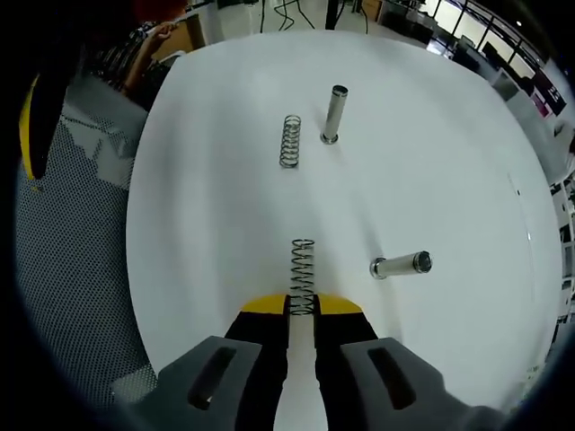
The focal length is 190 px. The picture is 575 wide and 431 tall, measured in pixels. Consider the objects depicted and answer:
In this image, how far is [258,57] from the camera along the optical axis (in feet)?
0.758

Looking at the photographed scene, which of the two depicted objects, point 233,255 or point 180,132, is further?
point 180,132

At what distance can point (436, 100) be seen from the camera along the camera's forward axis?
0.215m

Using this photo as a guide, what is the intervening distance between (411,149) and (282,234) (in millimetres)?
164

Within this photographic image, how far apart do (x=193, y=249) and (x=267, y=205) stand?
0.070m

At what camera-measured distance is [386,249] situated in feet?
0.450

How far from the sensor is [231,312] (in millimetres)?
121

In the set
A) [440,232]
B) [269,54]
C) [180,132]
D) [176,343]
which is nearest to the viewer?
[176,343]

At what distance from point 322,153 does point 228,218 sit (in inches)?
3.88

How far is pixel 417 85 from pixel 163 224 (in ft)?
1.350

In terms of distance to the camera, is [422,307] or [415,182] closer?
[422,307]

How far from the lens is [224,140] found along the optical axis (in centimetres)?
17.0

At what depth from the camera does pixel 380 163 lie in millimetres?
163

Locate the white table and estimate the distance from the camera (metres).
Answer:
(207, 225), 0.142 metres

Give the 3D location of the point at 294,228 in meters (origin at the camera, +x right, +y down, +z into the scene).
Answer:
(0.000, 0.012, 0.142)

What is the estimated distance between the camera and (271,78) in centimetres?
20.6

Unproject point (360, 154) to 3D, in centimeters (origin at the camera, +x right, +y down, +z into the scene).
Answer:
(6.2, -5.4, 16.5)

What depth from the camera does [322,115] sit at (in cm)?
18.1
